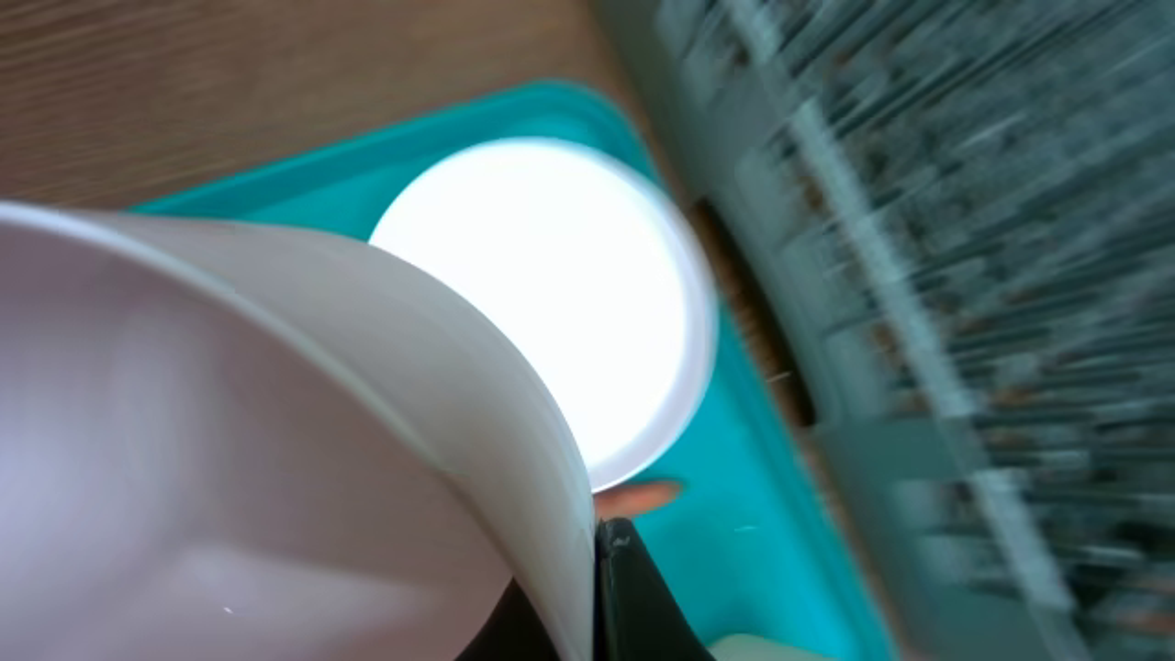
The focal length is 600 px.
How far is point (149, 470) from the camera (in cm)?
11.4
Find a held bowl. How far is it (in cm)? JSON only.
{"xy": [239, 441], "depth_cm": 11.9}
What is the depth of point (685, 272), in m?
0.345
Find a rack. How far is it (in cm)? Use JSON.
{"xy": [957, 276], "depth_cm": 41.1}
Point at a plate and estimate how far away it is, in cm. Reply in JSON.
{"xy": [570, 292], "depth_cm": 33.1}
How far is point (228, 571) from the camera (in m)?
0.124
